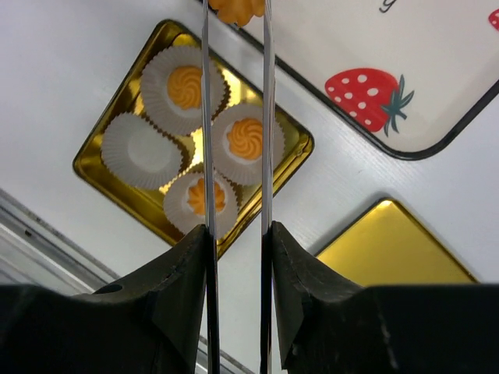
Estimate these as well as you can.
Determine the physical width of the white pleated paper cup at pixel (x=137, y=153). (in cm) Close to 8.1 cm.
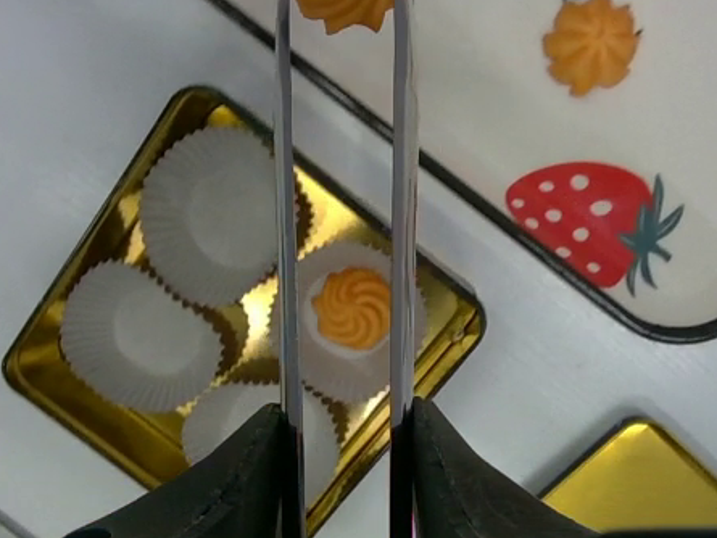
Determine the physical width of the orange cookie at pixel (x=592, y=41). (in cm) Close to 4.0 cm.
